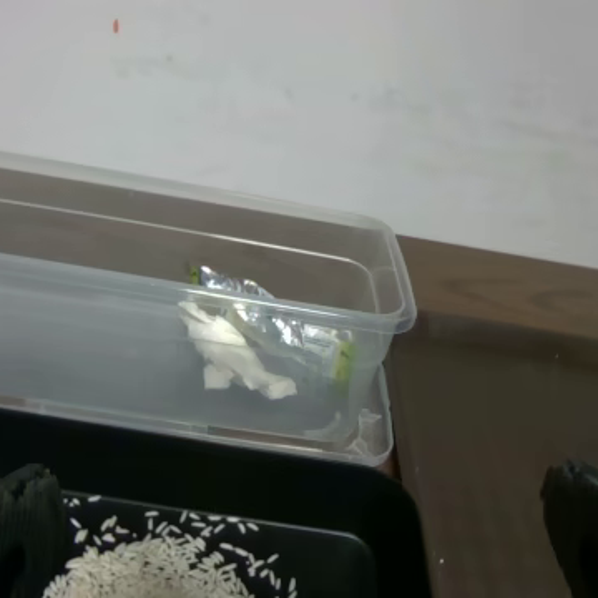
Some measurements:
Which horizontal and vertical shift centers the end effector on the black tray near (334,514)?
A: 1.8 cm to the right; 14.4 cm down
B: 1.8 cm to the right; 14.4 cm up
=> A
